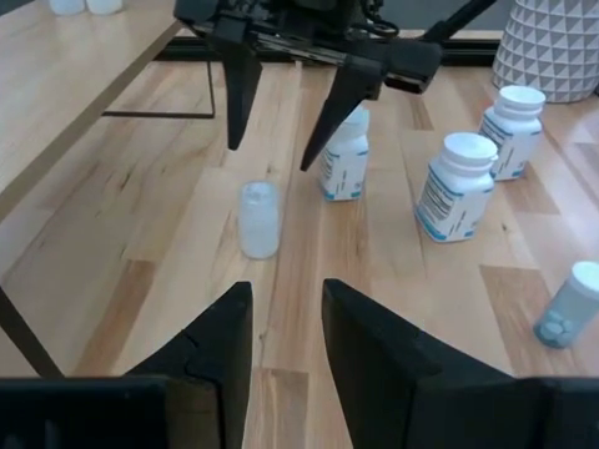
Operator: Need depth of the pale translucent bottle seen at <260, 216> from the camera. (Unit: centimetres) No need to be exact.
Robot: 31 centimetres
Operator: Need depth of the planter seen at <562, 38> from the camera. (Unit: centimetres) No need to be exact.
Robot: 49 centimetres
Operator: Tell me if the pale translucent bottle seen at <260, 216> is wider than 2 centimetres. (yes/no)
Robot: yes
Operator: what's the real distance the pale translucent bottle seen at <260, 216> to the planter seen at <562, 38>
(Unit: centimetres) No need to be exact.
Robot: 47 centimetres
